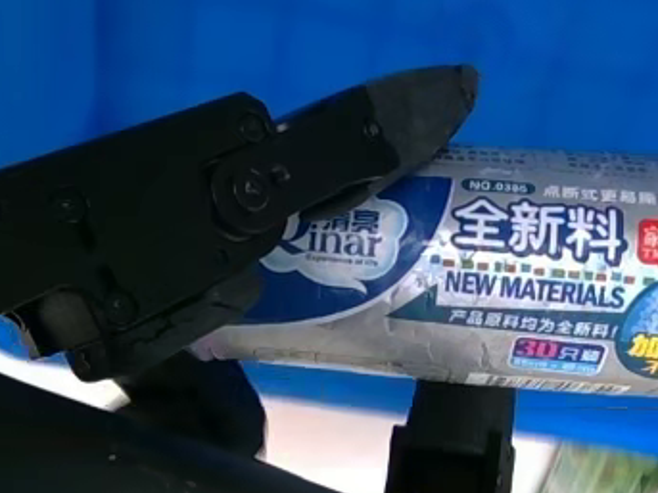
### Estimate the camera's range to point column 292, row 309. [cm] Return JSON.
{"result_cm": 12.0}

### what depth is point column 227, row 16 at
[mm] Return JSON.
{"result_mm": 233}

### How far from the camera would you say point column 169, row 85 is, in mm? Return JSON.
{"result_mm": 244}

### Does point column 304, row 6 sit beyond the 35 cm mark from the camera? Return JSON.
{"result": false}

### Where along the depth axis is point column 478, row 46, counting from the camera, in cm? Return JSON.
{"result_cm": 23.4}

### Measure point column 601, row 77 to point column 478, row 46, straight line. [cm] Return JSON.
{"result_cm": 4.0}

